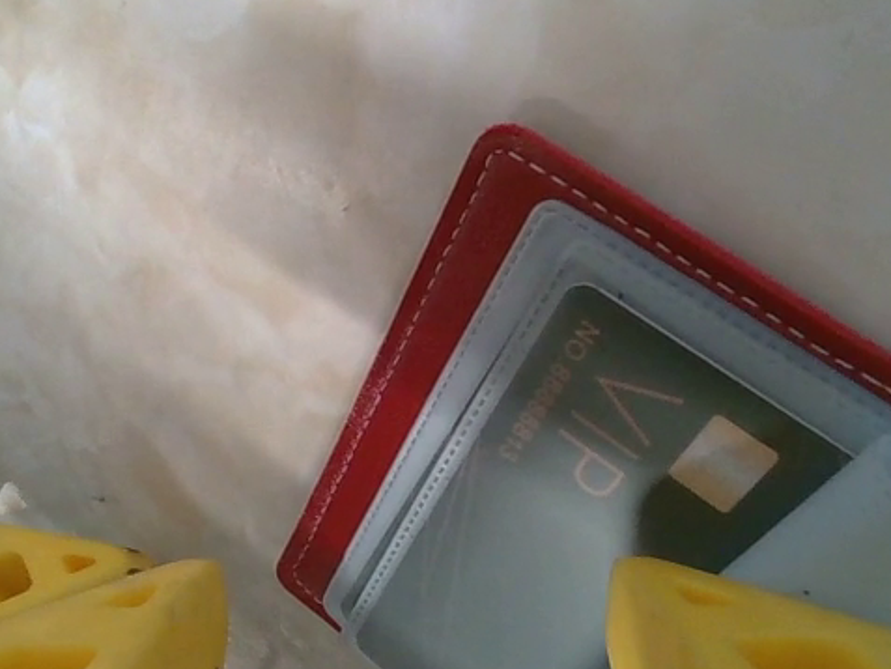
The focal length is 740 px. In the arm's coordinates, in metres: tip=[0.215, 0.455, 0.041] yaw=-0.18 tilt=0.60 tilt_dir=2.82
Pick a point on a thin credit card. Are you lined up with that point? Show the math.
Thin credit card: at (621, 447)
Spot straight below the gripper: (497, 508)
Gap right in the picture ≈ 0.017 m
Gap up in the picture ≈ 0.016 m
Picture right, in the arm's axes = (cos(yaw), sin(yaw)) = (cos(-0.18), sin(-0.18)) = (0.984, -0.179)
Picture up, in the arm's axes = (-sin(yaw), cos(yaw)) = (0.179, 0.984)
Move = gap right × picture right + gap up × picture up = 0.017 × (0.984, -0.179) + 0.016 × (0.179, 0.984) = (0.020, 0.013) m
Goal = tip + move = (0.215, 0.455) + (0.020, 0.013) = (0.235, 0.468) m
Distance to move = √(0.020² + 0.013²) = 0.024 m
Lined up (within 0.02 m)? 0.024 ≥ 0.02, so no
